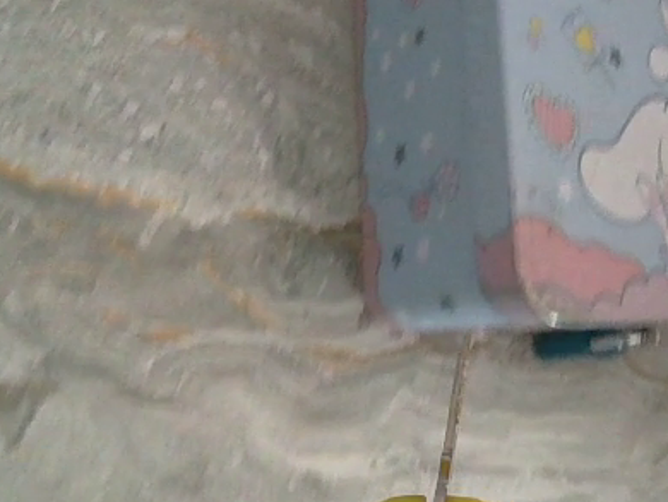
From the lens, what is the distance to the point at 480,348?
23.5 cm

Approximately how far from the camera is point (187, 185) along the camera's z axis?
0.20 metres

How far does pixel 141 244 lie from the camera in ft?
0.61

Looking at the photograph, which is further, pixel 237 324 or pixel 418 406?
pixel 418 406

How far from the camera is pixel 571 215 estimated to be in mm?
161

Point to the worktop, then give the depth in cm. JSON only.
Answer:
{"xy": [125, 216], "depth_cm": 18.6}

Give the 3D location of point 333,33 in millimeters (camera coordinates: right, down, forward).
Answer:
(0, -71, 226)

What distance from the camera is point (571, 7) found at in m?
0.17

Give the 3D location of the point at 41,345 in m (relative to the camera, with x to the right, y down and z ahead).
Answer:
(-0.071, 0.023, 0.171)

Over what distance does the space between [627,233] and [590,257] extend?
0.02 m

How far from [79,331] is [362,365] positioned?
0.08 metres

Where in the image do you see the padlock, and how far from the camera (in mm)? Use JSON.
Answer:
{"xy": [595, 341], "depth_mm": 232}

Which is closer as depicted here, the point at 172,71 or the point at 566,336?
the point at 172,71

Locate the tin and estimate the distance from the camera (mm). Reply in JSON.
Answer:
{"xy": [603, 98], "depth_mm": 174}

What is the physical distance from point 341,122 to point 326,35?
2.9cm

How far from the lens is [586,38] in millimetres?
173

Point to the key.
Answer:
(449,425)

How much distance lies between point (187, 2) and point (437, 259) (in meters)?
0.10

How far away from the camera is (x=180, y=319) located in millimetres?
188

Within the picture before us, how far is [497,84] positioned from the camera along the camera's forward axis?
159 millimetres

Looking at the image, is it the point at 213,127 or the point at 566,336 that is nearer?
the point at 213,127
